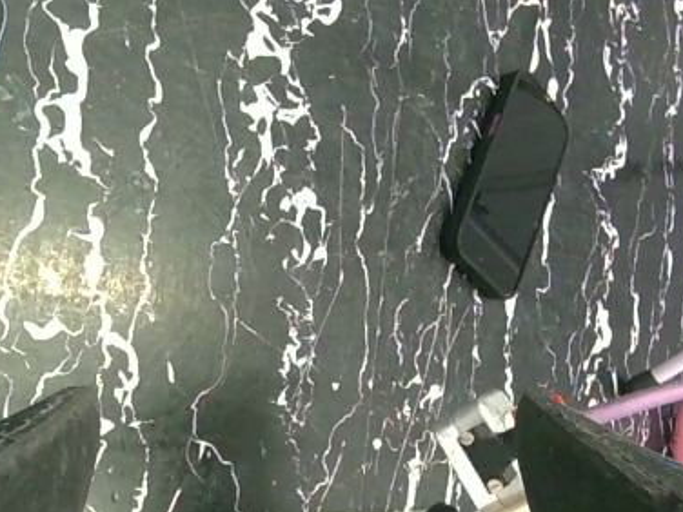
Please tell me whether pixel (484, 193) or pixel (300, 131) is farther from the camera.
pixel (484, 193)
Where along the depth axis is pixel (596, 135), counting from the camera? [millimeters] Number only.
583
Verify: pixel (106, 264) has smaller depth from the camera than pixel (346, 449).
yes
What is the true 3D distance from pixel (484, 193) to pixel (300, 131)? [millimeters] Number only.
143
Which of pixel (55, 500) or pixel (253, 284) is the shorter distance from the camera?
pixel (55, 500)
